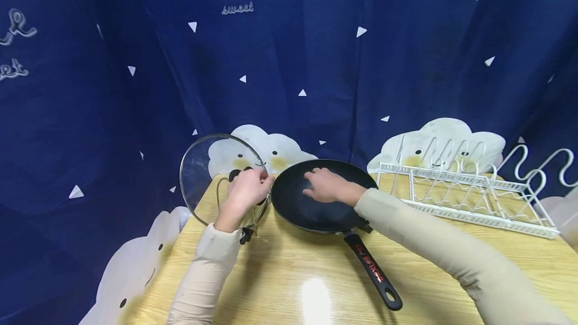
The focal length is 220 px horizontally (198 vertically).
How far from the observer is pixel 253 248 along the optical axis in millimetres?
579

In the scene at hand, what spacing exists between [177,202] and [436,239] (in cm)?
65.2

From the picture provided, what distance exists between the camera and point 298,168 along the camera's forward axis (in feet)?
2.45

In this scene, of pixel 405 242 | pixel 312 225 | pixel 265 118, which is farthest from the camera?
pixel 265 118

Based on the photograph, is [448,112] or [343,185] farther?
[448,112]

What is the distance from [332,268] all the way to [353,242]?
4.12 inches

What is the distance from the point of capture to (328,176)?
45.1 cm

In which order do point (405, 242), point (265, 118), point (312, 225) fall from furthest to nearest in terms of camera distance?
point (265, 118) > point (312, 225) > point (405, 242)

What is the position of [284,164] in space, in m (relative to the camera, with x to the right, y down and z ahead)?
(-0.007, 0.009, 0.807)

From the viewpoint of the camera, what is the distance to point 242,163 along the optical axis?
841 mm

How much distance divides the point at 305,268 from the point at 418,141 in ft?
1.80

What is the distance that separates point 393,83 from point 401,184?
36.0 centimetres

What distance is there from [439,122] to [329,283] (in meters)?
0.58

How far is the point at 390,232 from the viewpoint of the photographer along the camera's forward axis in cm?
35.5

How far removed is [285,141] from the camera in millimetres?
753

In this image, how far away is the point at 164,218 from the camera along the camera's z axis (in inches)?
22.19

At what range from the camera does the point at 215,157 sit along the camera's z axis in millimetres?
817

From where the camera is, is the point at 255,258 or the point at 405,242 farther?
the point at 255,258

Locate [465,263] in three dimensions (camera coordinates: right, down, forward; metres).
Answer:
(0.234, 0.147, 0.282)

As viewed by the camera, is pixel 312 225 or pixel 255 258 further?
pixel 312 225

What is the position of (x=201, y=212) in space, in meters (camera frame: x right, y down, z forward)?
(-0.290, 0.191, 0.737)

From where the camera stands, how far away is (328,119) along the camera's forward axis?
0.67m

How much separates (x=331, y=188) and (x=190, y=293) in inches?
11.98
